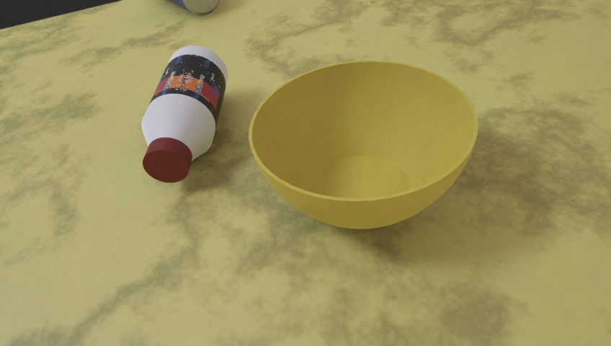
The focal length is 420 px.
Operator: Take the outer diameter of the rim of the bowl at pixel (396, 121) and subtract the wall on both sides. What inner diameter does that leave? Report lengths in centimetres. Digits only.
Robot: 12.3
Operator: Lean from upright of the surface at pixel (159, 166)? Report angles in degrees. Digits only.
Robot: 0
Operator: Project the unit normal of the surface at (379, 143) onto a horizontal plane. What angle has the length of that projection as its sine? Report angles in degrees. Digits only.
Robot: 48
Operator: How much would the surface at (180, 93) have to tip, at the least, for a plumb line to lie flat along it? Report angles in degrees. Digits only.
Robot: 73
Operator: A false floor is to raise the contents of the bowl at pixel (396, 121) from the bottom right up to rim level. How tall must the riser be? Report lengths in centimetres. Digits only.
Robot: 5.7
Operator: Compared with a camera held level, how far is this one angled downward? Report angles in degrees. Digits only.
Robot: 44
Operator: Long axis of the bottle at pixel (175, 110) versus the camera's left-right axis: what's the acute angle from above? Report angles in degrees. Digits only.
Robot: 90
